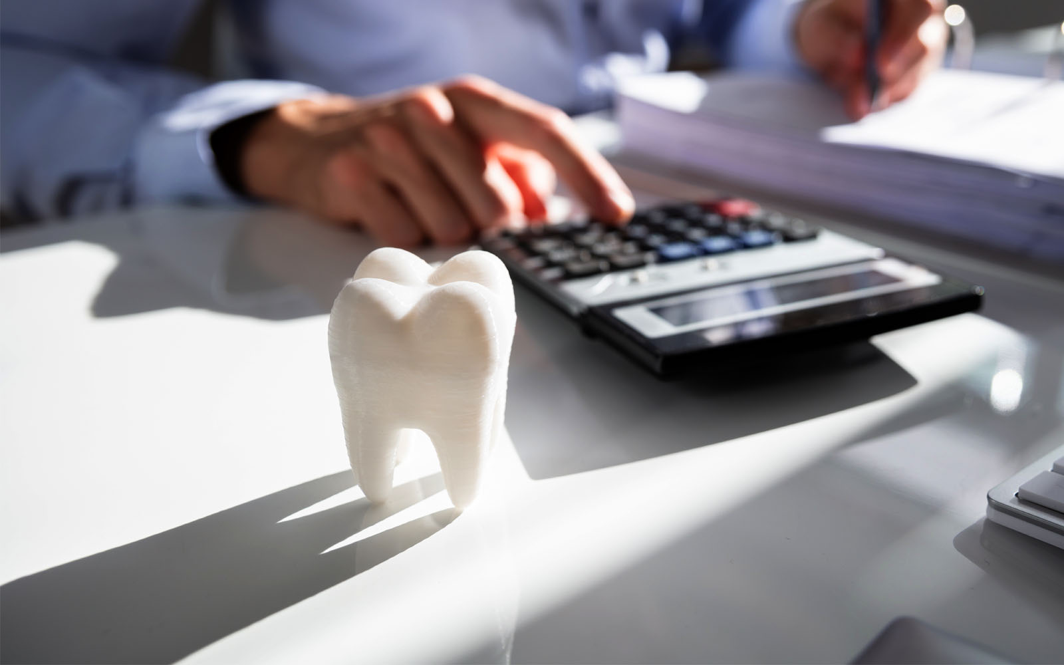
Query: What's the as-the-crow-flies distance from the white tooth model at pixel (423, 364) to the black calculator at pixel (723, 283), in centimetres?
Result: 15.2 centimetres
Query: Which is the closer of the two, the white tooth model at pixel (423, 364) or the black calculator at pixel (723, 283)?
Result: The white tooth model
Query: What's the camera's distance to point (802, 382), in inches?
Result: 13.5 inches
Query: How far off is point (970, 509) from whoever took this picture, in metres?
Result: 0.285 metres
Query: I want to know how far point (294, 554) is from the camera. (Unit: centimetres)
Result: 27.2 centimetres
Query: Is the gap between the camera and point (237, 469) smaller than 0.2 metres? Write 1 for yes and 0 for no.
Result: 0
